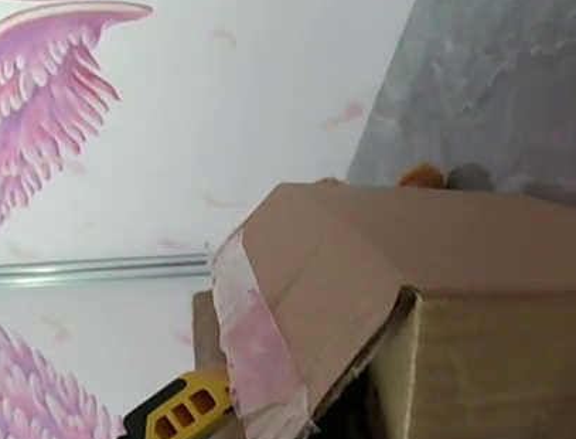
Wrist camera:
In this photo, of the surface at (354, 313) and the surface at (222, 409), the one closer to the camera is the surface at (354, 313).
The segment joining the surface at (354, 313) and the surface at (159, 33) has a length of 51.1 cm.
Looking through the camera, the surface at (87, 60) is about 61.3 cm away.
